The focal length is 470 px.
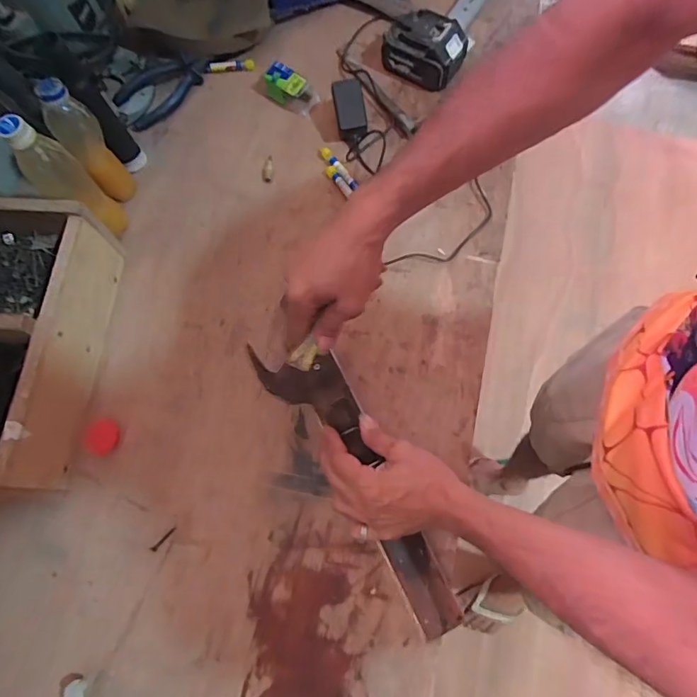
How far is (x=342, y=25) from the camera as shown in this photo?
0.77 metres

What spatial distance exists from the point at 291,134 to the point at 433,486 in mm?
552

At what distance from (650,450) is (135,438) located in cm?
55.2

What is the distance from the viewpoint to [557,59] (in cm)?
32.2

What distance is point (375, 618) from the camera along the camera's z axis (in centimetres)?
50.8

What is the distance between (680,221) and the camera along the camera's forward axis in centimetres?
133.4

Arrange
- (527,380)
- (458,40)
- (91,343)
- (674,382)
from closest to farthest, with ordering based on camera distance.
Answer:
(674,382), (91,343), (458,40), (527,380)

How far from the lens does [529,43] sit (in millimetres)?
332

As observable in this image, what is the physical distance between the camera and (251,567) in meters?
0.53

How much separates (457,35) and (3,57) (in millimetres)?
590

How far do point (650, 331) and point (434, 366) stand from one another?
230 mm

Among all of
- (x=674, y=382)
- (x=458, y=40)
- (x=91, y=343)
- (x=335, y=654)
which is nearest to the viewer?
(x=674, y=382)

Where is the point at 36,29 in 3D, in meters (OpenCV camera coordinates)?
(-0.381, -0.390, 0.577)

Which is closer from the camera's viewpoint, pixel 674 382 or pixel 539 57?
pixel 539 57

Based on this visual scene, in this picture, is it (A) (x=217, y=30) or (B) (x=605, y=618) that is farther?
(A) (x=217, y=30)

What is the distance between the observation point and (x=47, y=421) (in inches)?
20.06

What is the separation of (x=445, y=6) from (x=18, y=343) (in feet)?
2.70

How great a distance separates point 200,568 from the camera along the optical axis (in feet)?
1.73

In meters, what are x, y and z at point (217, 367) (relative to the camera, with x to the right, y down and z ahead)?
(-0.168, 0.024, 0.604)

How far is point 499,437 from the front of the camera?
1.26m

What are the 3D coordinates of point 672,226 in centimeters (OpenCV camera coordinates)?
(91.0, -34.3, 132.8)

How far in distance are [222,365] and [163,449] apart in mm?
122

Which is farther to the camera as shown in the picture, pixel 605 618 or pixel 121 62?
pixel 121 62
